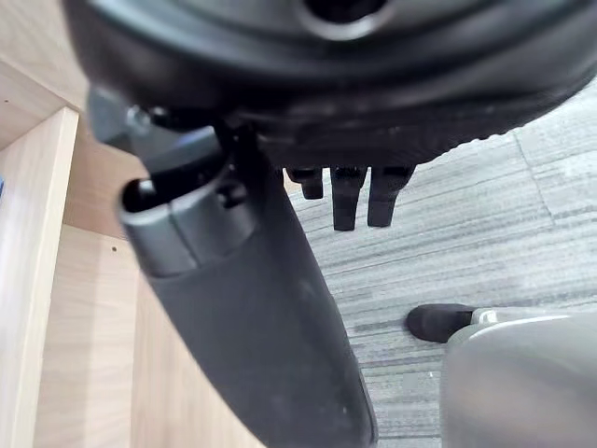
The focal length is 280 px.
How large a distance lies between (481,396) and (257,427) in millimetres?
129

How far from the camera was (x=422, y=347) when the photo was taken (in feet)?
1.744

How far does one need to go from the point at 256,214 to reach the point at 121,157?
48.7 centimetres

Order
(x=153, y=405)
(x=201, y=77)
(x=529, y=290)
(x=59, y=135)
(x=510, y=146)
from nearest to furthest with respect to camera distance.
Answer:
1. (x=201, y=77)
2. (x=59, y=135)
3. (x=529, y=290)
4. (x=510, y=146)
5. (x=153, y=405)

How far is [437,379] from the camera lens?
51.2 centimetres

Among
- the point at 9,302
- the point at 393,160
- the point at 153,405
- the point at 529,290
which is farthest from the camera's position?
the point at 153,405

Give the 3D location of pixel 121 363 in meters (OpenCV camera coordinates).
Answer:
(-0.435, 0.327, 0.665)

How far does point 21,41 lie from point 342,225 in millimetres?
372

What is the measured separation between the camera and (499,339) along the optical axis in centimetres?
14.8

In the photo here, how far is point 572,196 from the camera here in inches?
19.66

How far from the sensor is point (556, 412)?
0.412ft

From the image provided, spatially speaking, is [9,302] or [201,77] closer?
[201,77]

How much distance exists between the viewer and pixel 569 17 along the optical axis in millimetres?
38

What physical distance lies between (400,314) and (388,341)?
5.8cm

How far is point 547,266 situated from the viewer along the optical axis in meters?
0.488

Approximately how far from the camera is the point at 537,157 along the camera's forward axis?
1.759 ft

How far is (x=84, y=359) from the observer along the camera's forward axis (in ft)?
1.945

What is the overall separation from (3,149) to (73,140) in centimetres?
13.2

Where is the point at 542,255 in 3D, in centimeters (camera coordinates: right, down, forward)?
(41.9, 5.2, 49.5)

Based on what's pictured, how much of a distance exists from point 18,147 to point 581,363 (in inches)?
23.13

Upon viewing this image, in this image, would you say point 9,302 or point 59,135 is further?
point 59,135

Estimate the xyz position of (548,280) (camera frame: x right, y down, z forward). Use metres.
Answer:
(0.421, 0.094, 0.482)

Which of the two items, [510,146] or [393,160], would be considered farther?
[510,146]
